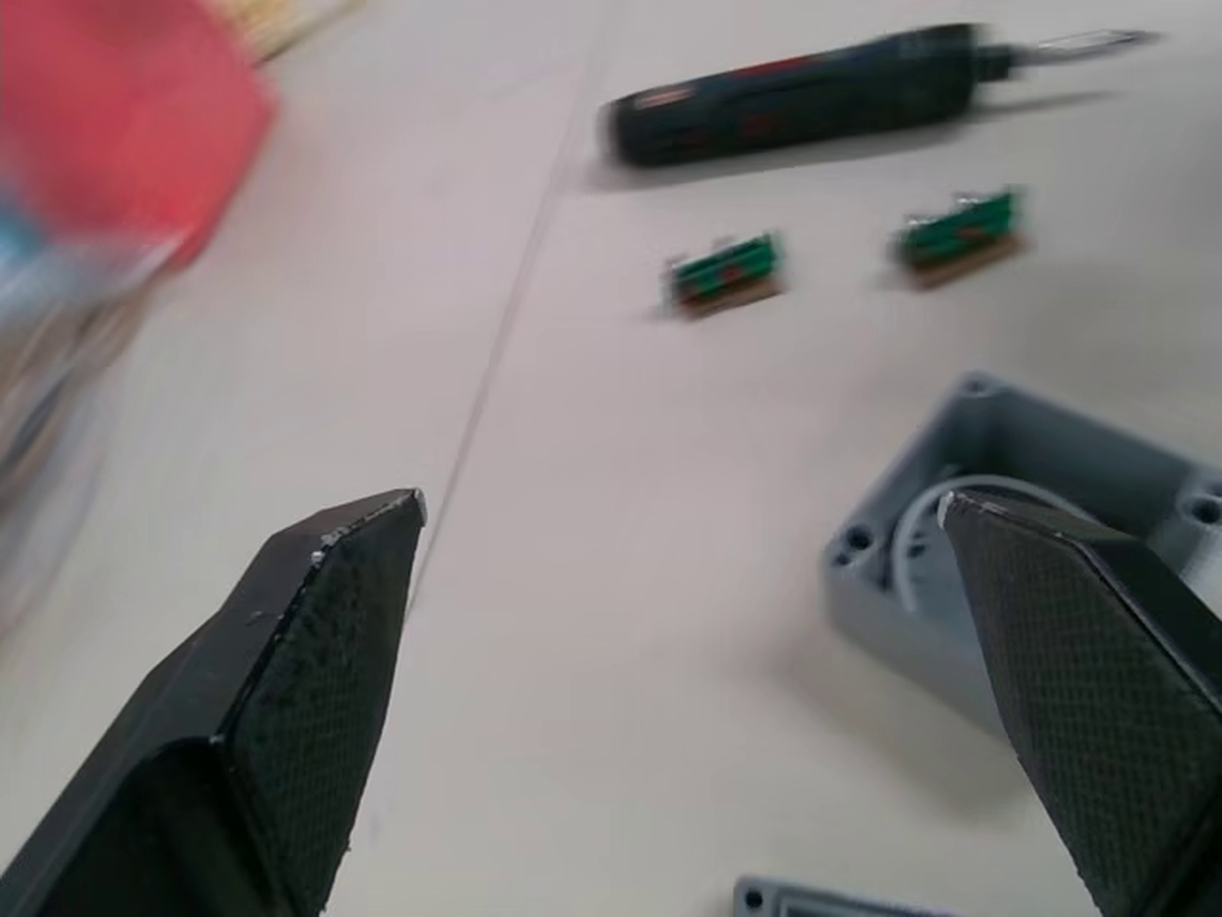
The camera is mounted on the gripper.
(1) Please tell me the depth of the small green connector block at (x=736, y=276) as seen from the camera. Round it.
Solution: It's roughly 30 cm from the lens.
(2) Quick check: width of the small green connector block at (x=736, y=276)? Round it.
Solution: Approximately 2 cm.
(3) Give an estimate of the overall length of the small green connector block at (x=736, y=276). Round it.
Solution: I'd guess 5 cm.
